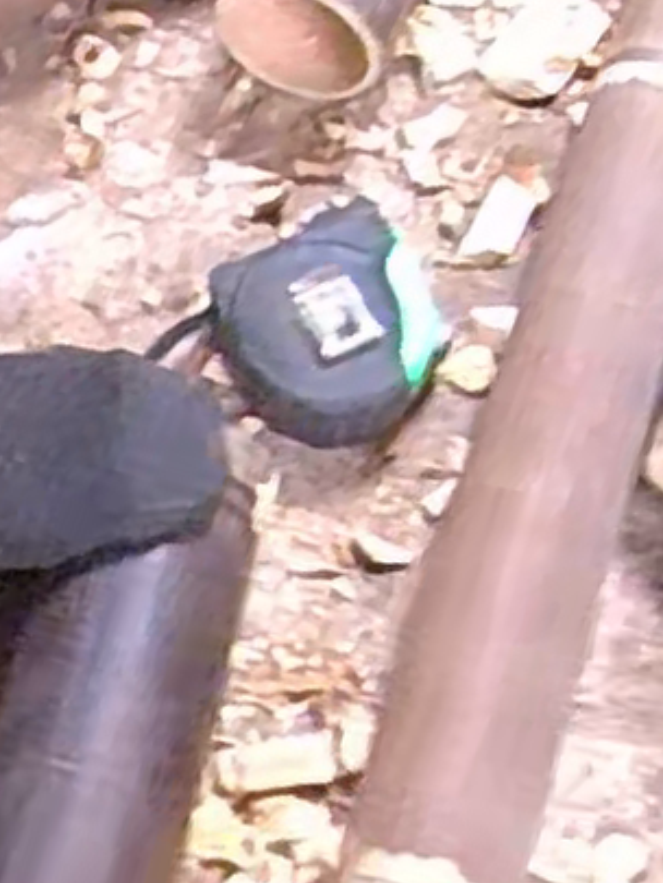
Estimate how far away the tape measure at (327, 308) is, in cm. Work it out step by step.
Opposite edges: (283, 238), (386, 436)
Real size ≈ 8.3 cm
Apparent size = √((386 - 283)² + (436 - 238)²) = 223 px
Focal length ≈ 1490 px
Distance from the camera = focal length · real size / apparent size = 1490 · 8.3 / 223 = 55.5 cm
